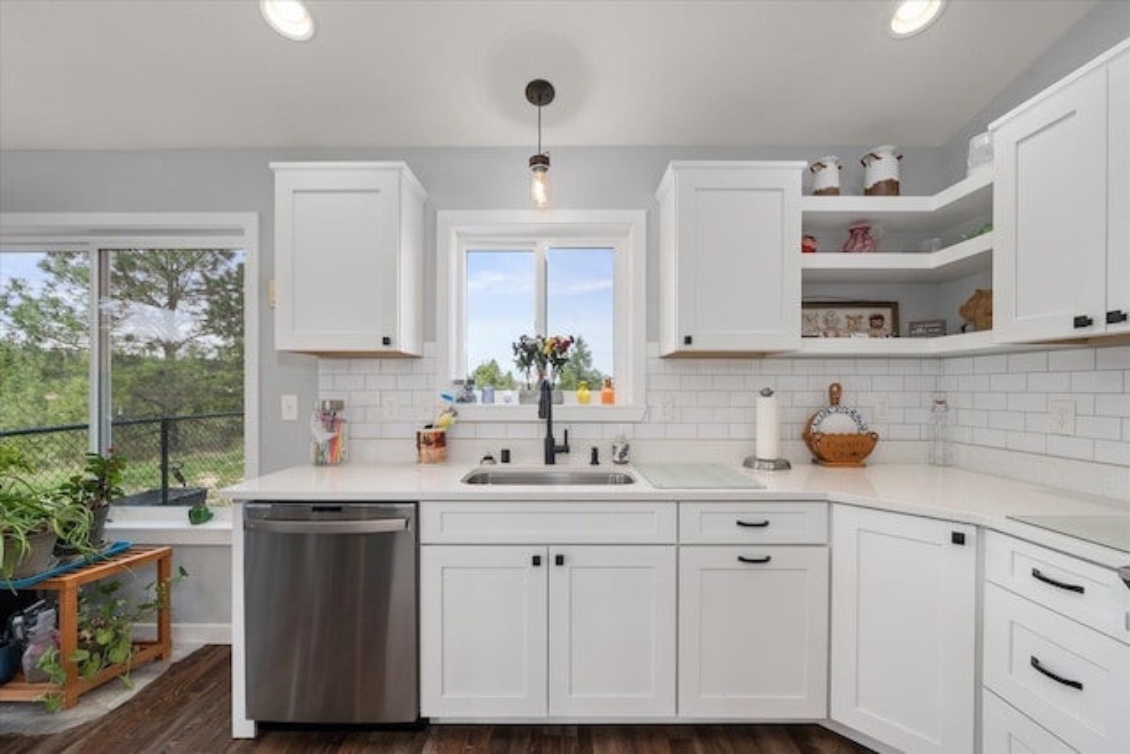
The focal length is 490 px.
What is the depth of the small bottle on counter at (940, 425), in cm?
234.0
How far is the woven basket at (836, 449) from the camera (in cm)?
222.7
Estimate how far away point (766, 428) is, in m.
2.189
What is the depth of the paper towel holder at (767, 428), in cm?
218.0
